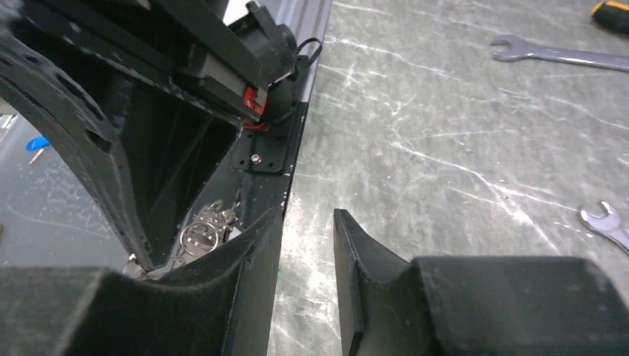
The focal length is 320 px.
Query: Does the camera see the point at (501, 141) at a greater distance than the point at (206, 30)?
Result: yes
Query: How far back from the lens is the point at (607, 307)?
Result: I'd estimate 3.1cm.
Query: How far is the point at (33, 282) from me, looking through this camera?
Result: Approximately 3.3cm.
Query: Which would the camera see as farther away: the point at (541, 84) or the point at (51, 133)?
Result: The point at (541, 84) is farther.
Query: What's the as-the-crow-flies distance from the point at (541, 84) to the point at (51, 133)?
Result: That's roughly 49.3cm.
